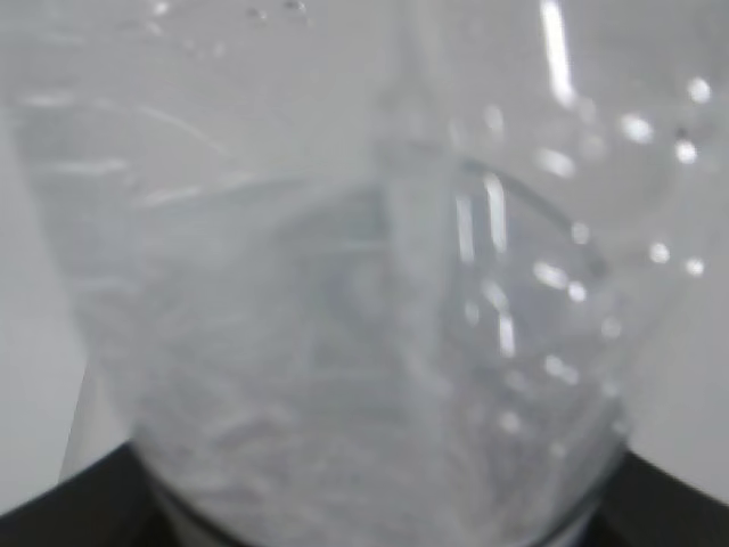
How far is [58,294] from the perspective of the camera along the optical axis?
45.1cm

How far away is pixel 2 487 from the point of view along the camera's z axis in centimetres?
37.9

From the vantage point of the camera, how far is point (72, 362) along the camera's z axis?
1.519 ft

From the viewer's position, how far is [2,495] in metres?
0.38

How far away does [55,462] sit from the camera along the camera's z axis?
436 mm

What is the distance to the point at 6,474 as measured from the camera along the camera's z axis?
38.4 cm
